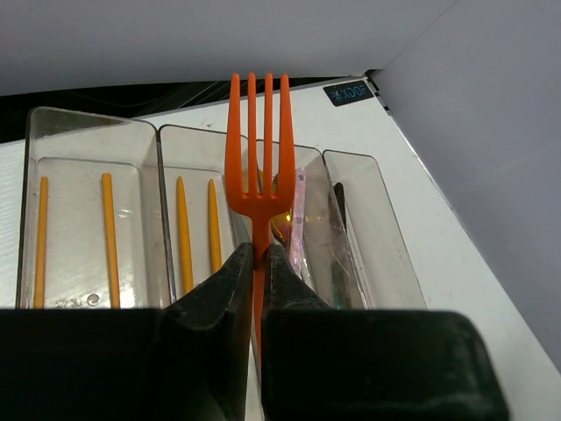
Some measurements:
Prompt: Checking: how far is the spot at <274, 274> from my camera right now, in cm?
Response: Around 10.7cm.

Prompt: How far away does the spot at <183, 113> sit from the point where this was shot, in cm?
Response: Around 34.5cm.

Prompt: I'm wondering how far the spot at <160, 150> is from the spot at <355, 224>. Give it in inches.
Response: Around 9.6in.

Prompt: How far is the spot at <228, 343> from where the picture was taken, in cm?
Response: Around 6.6cm.

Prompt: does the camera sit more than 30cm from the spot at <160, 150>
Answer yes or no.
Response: No.

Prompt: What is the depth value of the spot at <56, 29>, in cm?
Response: Around 24.7cm.

